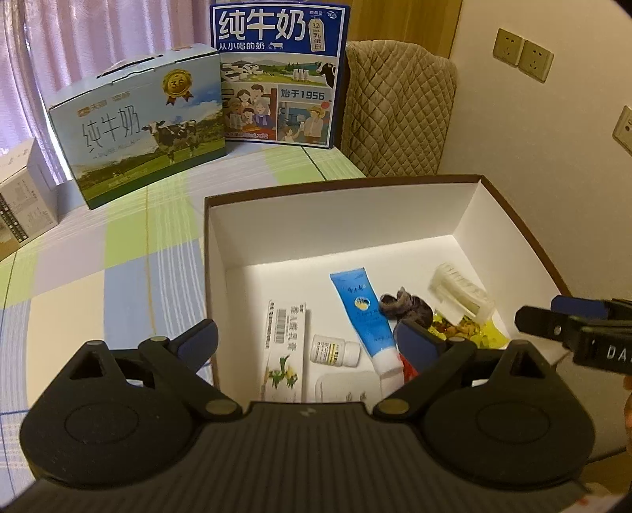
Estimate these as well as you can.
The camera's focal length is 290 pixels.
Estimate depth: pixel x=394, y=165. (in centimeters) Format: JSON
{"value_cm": 78.2}
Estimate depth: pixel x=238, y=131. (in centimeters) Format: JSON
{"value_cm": 52.2}
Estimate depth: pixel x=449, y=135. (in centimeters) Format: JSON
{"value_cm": 79.7}
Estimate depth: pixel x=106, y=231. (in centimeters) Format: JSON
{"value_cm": 37.6}
